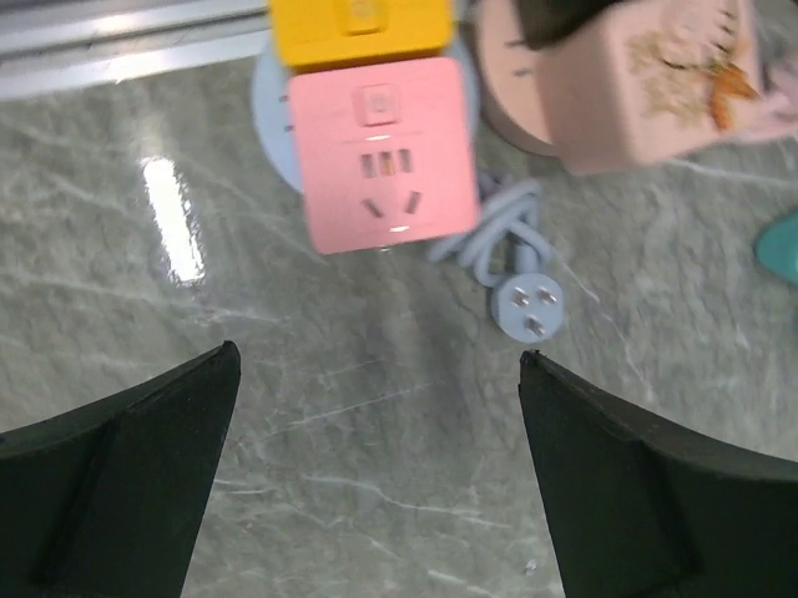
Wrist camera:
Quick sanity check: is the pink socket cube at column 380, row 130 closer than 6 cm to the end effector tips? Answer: no
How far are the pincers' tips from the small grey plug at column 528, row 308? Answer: approximately 4.9 in
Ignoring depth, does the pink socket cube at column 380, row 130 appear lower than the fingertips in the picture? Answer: no
